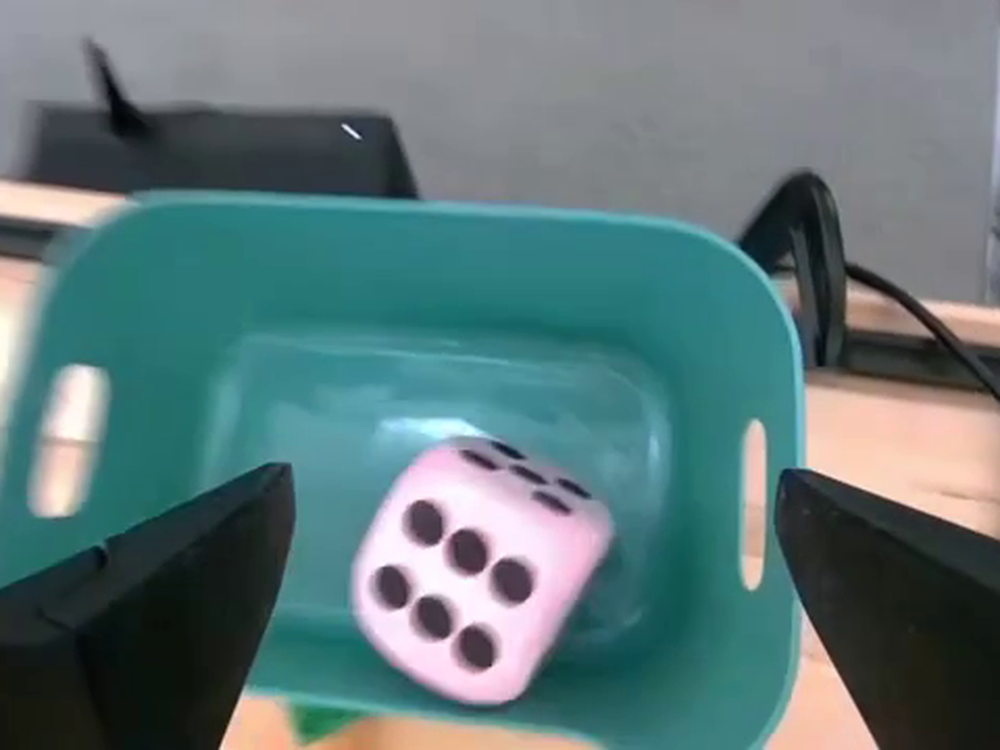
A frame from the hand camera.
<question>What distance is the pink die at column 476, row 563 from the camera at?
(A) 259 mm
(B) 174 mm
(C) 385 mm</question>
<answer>(A)</answer>
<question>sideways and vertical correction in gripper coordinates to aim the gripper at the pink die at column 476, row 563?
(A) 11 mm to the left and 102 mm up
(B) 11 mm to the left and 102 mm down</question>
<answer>(B)</answer>
